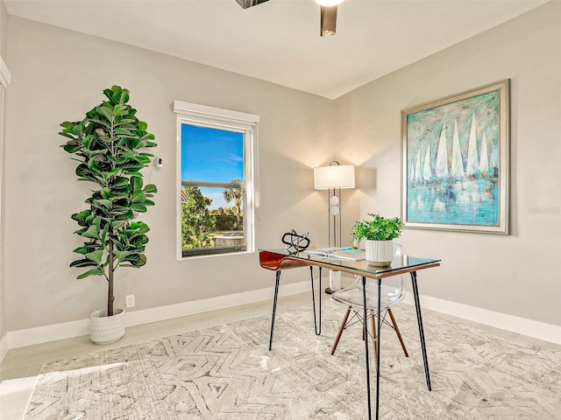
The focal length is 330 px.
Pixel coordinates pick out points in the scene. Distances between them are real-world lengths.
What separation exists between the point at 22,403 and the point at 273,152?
3.22m

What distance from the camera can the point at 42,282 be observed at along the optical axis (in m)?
2.77

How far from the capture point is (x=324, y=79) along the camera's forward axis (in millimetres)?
4059

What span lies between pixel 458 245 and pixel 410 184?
2.72 feet

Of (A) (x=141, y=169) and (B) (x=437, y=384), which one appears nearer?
(B) (x=437, y=384)

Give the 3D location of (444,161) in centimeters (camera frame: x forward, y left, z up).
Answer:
(337, -169, 50)

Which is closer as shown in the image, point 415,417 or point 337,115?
point 415,417

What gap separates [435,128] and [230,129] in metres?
2.27

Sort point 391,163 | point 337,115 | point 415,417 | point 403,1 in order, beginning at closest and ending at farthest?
point 415,417
point 403,1
point 391,163
point 337,115

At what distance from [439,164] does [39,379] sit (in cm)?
383

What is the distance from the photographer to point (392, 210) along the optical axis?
155 inches

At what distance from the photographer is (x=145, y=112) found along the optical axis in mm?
3246

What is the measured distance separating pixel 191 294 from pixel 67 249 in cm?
124

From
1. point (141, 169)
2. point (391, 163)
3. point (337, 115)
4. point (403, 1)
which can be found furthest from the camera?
point (337, 115)

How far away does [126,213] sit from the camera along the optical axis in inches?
108

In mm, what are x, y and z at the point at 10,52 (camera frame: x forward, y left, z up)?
(2660, 2198, 1279)

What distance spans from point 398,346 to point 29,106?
11.8ft

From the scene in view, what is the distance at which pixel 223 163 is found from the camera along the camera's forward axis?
3.84m

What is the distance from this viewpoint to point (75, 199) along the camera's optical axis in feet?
9.54

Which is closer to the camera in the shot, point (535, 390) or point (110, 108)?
point (535, 390)

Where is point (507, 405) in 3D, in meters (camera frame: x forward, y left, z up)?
(1.80, -1.25, -1.08)

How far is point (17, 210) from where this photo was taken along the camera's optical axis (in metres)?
2.67

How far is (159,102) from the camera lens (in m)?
3.32
